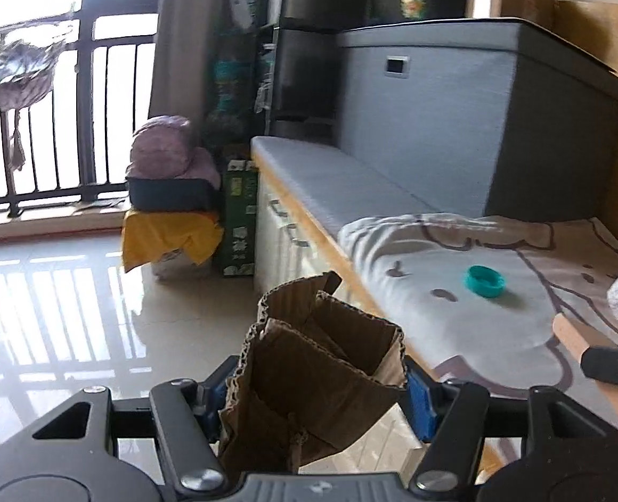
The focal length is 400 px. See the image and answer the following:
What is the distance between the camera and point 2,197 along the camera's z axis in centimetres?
156.7

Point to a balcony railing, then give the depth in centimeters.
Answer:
(1, 139), 143.5 centimeters

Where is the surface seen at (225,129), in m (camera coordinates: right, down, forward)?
(-0.341, -0.498, 1.553)

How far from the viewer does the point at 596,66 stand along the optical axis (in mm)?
518

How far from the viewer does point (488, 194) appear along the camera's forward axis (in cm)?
58.6

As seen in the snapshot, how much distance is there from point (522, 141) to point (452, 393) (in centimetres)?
58.7

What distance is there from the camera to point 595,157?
2.047 ft

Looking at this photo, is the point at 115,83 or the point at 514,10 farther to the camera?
the point at 115,83

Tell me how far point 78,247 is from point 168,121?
2.626ft

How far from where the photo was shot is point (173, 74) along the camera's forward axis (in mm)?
1494

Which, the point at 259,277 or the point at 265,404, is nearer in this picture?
the point at 265,404

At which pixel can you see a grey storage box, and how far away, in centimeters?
[475, 117], 59.7 centimeters

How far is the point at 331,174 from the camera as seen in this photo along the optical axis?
86.4 cm

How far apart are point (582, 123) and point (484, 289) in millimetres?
436

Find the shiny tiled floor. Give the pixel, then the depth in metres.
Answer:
(27, 309), 1.153 metres

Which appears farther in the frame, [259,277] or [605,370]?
[259,277]

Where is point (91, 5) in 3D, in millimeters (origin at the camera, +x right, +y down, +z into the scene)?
(-987, -1130, 1353)

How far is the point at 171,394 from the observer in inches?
3.66

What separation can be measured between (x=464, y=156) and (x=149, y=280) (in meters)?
1.208

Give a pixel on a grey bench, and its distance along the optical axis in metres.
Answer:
(336, 192), 0.747 metres

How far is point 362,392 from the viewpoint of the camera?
0.122 meters
